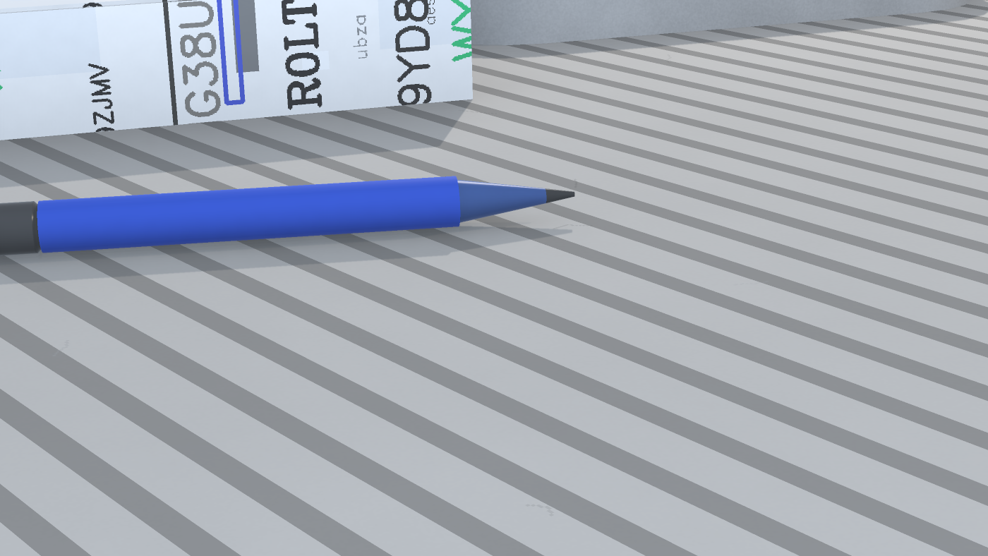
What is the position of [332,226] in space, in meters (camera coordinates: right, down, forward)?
(-0.032, -0.010, 0.331)

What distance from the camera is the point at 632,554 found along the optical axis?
0.695ft

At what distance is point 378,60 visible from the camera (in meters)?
0.429

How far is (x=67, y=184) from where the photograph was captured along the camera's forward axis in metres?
0.373

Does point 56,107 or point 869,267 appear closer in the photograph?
point 869,267

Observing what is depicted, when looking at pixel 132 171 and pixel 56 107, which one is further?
pixel 56 107

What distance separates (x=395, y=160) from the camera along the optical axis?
386 millimetres

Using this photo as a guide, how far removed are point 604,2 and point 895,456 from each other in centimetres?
29.0

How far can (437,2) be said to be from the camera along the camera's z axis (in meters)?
0.429

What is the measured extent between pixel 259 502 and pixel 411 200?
0.114 m

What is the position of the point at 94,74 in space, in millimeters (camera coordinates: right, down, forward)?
(-97, -49, 411)

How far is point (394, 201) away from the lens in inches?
13.03

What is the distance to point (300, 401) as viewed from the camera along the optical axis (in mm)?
259

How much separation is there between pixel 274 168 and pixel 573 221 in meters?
0.078

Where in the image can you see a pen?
[257,213]

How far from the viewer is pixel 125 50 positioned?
41.1 cm

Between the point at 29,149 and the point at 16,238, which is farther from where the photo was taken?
the point at 29,149

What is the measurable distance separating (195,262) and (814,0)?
269 mm
